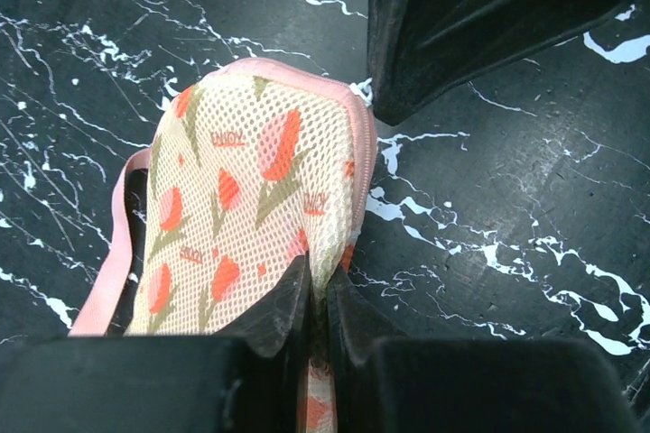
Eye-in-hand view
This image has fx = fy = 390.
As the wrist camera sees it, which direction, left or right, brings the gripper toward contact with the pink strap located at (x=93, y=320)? left
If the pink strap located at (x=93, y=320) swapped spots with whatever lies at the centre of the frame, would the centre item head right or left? left
